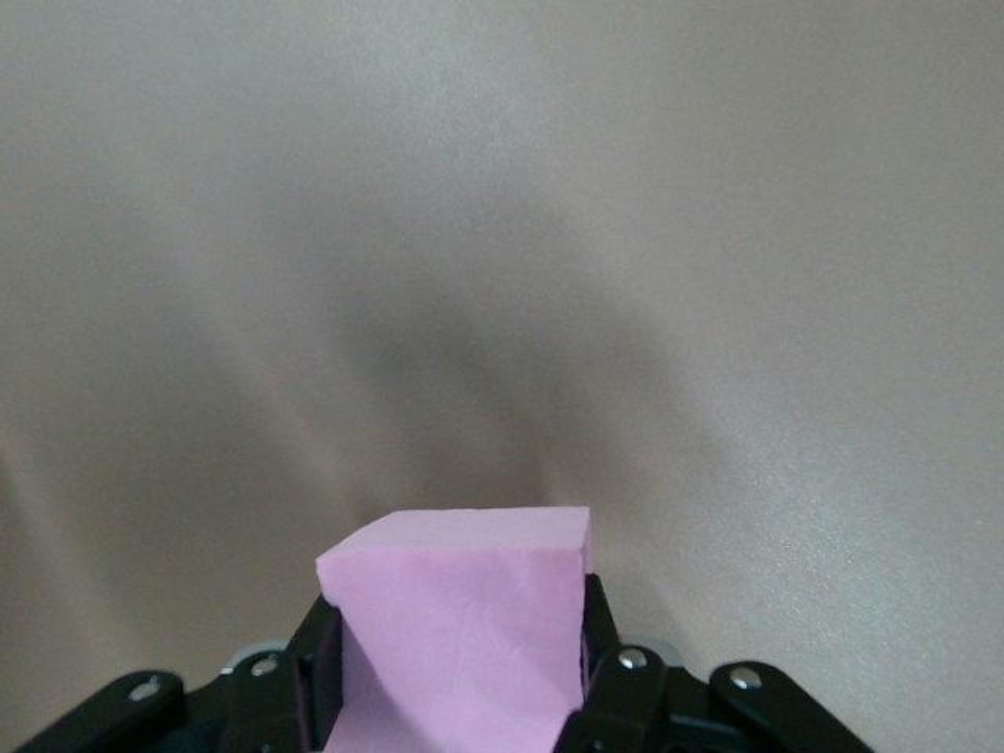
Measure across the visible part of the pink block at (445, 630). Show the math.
Real size ≈ 5.2 cm
Opposite edges: (347, 630), (579, 630)
Apparent size = 579 − 347 = 232 px
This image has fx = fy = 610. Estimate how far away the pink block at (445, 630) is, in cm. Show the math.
Depth = focal length × real size / apparent size = 610 × 5.2 / 232 = 13.7 cm
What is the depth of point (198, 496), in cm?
27.8
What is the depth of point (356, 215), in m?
0.270
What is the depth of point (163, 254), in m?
0.290
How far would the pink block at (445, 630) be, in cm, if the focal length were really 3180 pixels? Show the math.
Depth = focal length × real size / apparent size = 3180 × 5.2 / 232 = 71.3 cm
